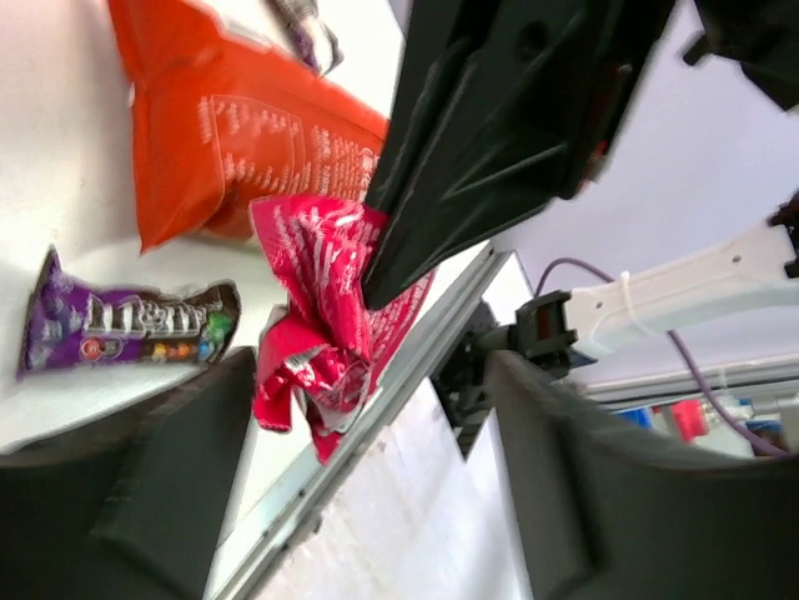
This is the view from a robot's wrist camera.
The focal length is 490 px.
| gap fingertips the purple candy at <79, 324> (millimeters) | 166 |
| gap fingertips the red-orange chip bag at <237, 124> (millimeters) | 190 |
